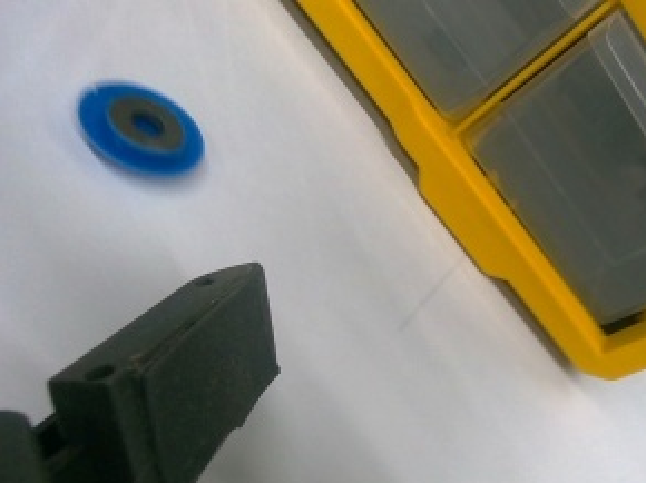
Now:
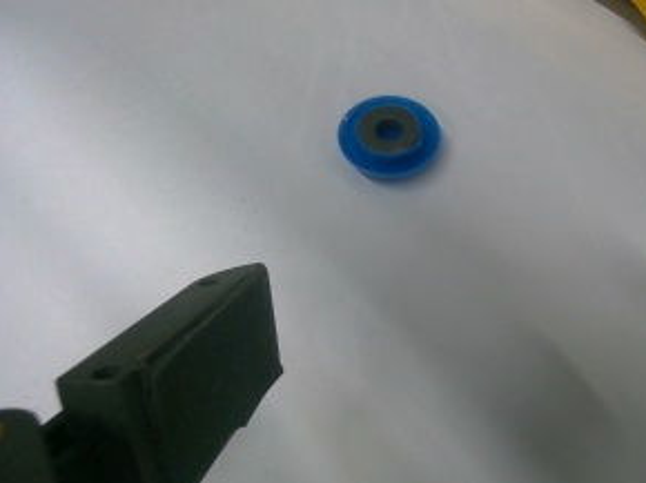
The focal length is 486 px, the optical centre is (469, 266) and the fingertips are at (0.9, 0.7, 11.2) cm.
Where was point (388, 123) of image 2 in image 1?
[148, 117]
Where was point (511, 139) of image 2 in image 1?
[269, 183]
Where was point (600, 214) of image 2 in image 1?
[333, 274]
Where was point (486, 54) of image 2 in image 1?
[262, 100]
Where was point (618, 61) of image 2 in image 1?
[368, 158]
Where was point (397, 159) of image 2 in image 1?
[151, 156]
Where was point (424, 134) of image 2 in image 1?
[187, 145]
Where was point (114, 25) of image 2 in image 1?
out of view
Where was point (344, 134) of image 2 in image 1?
[88, 106]
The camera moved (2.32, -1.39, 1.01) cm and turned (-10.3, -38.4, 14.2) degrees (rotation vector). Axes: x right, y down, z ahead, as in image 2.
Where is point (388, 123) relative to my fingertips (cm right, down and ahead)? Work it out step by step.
Match in image 1: (148, 117)
Lens distortion: small
With the camera's turn undone = (148, 117) rotated by (10.3, 38.4, -14.2) degrees = (471, 88)
Parallax in x = 471 - 388 = 83 px
Pixels from centre = 471 - 469 = 2 px
Depth = (focal length * move right - pixels from centre * move ahead) / parallax = (486 * 2.32 - 2 * 1.01) / 83 = (1127.52 - 2.02) / 83 = 1125.5 / 83 = 13.6 cm
Right of the camera = (x - centre x) * depth / focal length = (388 - 469) * 13.6 / 486 = -2.3 cm
Down from the camera = (y - centre y) * depth / focal length = (123 - 266) * 13.6 / 486 = -4.0 cm
Offset = (right, down, depth) - fingertips = (-2.3, -4.0, 13.6) - (0.9, 0.7, 11.2) = (-3.2, -4.7, 2.4) cm
Between the fingers? no
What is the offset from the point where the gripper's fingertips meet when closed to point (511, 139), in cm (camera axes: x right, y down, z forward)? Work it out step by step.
Match in image 1: (269, 183)
Lens distortion: small
With the camera's turn undone = (269, 183) rotated by (10.3, 38.4, -14.2) degrees = (579, 105)
Parallax in x = 579 - 511 = 68 px
Pixels from centre = 579 - 469 = 110 px
Depth = (focal length * move right - pixels from centre * move ahead) / parallax = (486 * 2.32 - 110 * 1.01) / 68 = (1127.52 - 111.1) / 68 = 1016.42 / 68 = 14.9 cm
Right of the camera = (x - centre x) * depth / focal length = (511 - 469) * 14.9 / 486 = 1.3 cm
Down from the camera = (y - centre y) * depth / focal length = (139 - 266) * 14.9 / 486 = -3.9 cm
Offset = (right, down, depth) - fingertips = (1.3, -3.9, 14.9) - (0.9, 0.7, 11.2) = (0.4, -4.6, 3.7) cm
Between the fingers? no
